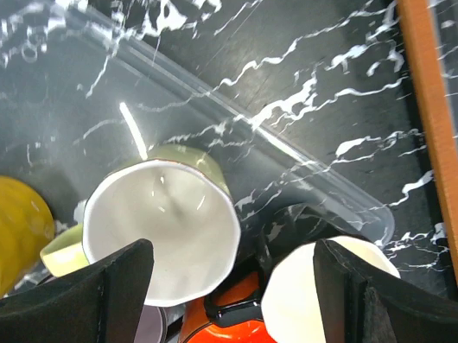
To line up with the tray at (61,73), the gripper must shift left.
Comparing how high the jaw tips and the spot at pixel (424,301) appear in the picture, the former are higher.
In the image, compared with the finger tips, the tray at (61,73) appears higher.
